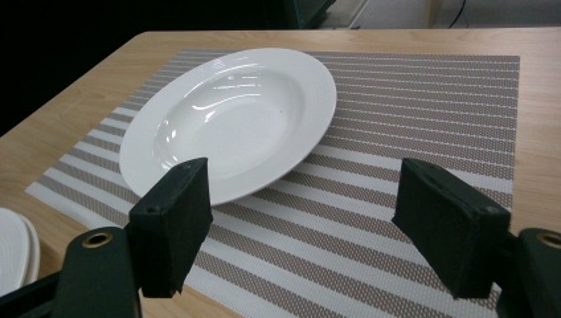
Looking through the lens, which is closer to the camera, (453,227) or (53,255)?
(453,227)

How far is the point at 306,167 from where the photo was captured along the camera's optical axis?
24.9 cm

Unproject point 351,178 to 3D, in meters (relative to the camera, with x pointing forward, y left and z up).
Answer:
(0.230, -0.057, -0.016)

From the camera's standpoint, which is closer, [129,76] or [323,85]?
[323,85]

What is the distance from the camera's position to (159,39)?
54.1cm

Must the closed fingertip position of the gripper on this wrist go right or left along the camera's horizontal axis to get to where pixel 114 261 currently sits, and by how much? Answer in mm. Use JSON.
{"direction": "left", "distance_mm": 42}

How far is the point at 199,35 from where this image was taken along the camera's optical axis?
506 mm

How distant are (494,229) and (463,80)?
0.841 feet

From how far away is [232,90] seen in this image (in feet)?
1.071

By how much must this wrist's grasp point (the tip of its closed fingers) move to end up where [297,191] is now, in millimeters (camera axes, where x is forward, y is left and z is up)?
(123, -5, -20)

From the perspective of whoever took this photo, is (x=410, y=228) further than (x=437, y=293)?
No

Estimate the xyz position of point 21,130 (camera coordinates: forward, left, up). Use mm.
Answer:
(440, 398, 43)

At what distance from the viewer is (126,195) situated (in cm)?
28.4

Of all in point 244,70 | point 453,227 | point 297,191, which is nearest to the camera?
point 453,227

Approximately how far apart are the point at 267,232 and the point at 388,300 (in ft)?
0.302

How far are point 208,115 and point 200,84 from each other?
0.039 m

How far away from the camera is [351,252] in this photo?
0.192 m

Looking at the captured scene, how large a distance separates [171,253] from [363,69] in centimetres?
30.2

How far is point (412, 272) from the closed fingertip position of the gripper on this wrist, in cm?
11.4

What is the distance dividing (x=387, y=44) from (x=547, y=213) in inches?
9.34

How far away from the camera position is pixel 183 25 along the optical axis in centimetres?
124.9

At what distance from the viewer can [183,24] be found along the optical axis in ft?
4.090

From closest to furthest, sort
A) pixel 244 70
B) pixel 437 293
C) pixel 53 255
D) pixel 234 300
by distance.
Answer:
pixel 437 293
pixel 234 300
pixel 53 255
pixel 244 70

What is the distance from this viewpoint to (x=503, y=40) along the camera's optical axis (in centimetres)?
29.0

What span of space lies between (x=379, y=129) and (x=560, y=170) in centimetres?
12.3

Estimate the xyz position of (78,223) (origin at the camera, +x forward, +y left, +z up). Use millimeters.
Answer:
(276, 194, -62)

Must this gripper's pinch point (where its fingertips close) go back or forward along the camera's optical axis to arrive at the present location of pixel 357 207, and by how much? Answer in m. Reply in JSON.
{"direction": "forward", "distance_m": 0.100}
